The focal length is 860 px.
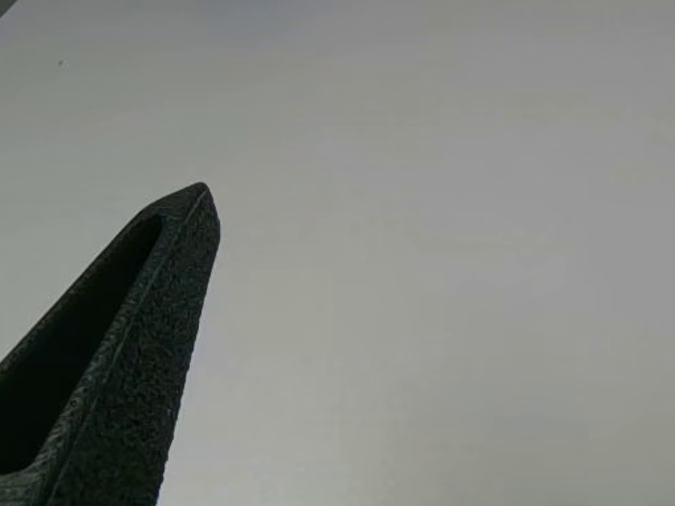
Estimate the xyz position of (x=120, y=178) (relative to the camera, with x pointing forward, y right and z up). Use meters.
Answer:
(0.378, -0.088, 0.032)

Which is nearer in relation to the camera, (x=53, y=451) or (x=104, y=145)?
(x=53, y=451)

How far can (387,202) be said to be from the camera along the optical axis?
0.340 metres

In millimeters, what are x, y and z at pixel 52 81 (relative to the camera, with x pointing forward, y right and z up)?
(449, -136, 85)

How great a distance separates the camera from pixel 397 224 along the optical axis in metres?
0.330

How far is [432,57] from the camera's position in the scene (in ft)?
1.374

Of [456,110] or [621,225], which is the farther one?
[456,110]

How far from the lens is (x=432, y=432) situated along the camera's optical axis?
256mm

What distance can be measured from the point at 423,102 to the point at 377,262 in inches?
4.20

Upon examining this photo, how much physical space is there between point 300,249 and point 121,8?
24.3 centimetres

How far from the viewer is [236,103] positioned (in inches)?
16.14

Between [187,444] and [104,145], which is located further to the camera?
[104,145]

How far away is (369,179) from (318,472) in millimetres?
137

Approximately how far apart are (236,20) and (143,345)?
0.399m

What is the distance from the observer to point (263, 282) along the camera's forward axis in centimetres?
31.7

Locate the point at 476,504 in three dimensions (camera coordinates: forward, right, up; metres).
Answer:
(0.236, 0.039, -0.070)

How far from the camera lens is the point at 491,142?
14.14 inches

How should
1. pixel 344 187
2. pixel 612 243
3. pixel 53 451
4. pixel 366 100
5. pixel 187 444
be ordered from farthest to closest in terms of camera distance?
pixel 366 100 > pixel 344 187 > pixel 612 243 > pixel 187 444 > pixel 53 451

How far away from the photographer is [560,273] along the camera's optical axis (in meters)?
0.296

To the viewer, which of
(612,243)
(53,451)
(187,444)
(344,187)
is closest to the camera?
(53,451)

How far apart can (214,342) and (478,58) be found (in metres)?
0.201

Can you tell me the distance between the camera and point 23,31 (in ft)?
1.620

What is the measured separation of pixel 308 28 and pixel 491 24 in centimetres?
9.7
